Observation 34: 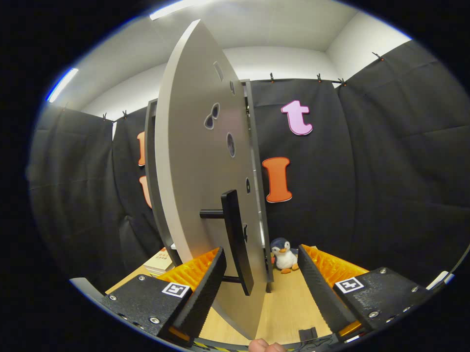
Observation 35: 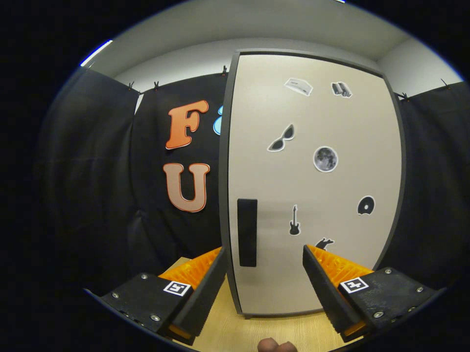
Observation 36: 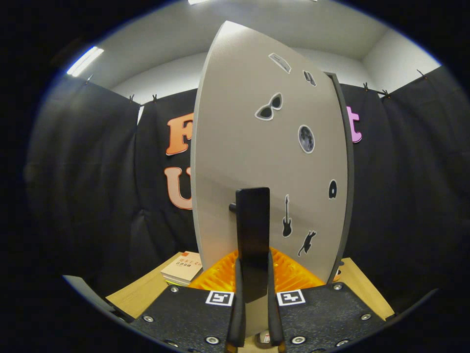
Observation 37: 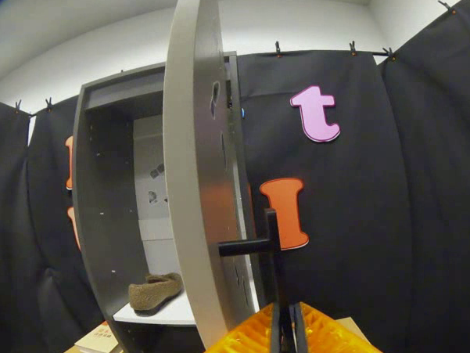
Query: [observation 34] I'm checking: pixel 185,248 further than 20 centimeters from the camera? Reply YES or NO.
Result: NO.
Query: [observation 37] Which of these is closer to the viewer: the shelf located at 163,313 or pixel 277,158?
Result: The shelf located at 163,313.
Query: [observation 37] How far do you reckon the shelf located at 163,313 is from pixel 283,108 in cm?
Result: 84 centimeters.
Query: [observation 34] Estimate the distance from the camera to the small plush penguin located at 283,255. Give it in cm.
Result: 60 centimeters.
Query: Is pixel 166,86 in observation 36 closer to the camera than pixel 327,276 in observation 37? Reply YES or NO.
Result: NO.
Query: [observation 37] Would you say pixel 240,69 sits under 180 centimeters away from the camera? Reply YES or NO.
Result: YES.
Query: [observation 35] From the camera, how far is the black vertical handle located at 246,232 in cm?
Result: 28 centimeters.
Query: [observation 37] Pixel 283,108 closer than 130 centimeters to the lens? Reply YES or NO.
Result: YES.
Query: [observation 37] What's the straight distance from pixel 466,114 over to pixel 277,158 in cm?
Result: 69 centimeters.
